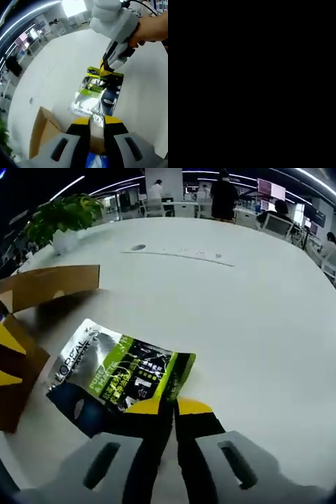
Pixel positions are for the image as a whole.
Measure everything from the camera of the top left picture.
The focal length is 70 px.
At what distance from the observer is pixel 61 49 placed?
0.465 m

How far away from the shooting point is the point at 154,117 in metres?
0.106

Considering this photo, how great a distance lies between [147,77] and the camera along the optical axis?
16.1cm

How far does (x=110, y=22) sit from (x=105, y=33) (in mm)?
23

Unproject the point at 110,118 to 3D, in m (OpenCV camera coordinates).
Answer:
(0.037, 0.051, 0.095)

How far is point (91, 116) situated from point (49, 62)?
42.8cm

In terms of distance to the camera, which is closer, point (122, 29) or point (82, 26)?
point (122, 29)

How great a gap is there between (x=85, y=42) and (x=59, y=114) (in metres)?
0.398

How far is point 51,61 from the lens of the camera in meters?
0.426

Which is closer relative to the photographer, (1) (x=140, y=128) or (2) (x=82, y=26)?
(1) (x=140, y=128)

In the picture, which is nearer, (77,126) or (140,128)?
(77,126)

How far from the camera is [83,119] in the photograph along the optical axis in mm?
100

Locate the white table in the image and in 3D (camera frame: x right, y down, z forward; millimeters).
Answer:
[52, 70], at (-168, -71, 364)

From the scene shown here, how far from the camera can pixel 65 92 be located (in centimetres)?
25.2

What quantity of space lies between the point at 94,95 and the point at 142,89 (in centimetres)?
14.1

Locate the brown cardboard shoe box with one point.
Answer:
(42, 133)

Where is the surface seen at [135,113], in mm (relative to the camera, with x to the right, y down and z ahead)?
(121, 73, 137)

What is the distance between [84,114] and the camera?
0.189 metres

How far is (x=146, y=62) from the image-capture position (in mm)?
184
